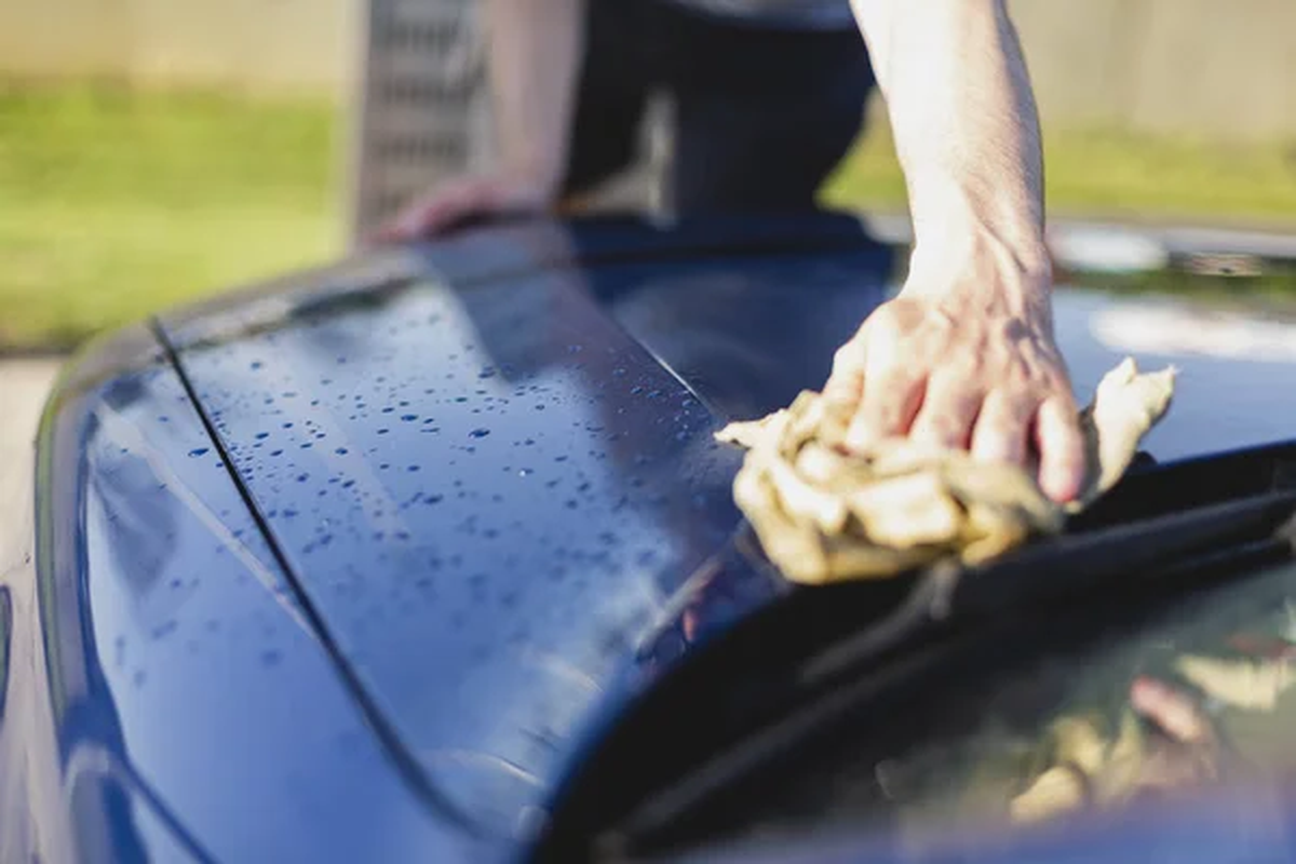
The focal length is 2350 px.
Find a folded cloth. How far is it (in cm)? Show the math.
Position in the image: (916, 484)
Edges: (744, 510), (1137, 450)
Apparent size = √((1137 − 744)² + (510 − 450)²) = 398 px
True size ≈ 19.0 cm
Distance from the camera = focal length × true size / apparent size = 2350 × 19.0 / 398 = 112.2 cm
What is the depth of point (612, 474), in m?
1.243
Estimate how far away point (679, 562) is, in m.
1.155
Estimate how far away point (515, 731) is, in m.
1.063
